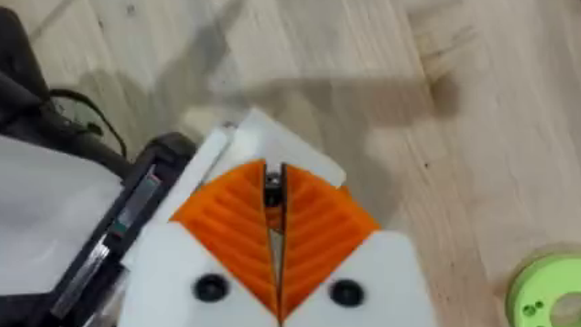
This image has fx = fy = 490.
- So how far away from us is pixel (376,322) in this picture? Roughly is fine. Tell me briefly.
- Looks like 111 mm.
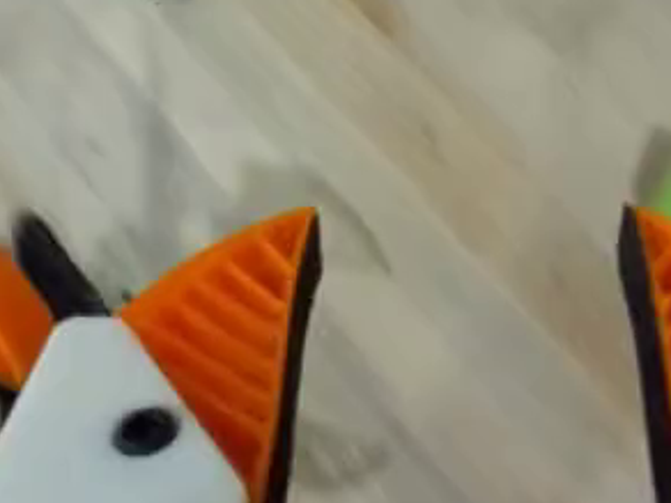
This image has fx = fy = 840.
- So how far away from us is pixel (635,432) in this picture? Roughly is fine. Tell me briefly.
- Looks like 326 mm.
